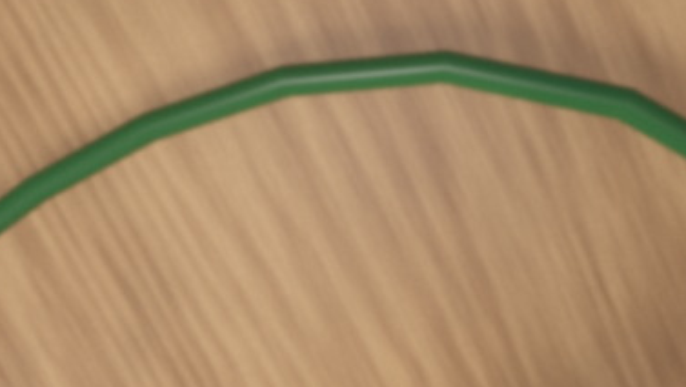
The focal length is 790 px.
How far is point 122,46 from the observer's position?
121mm

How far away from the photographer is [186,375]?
12.9 centimetres

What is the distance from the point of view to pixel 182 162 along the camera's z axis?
0.404ft

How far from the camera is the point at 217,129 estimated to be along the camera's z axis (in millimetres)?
122

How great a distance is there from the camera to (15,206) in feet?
0.398

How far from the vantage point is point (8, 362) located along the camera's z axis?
13.1cm
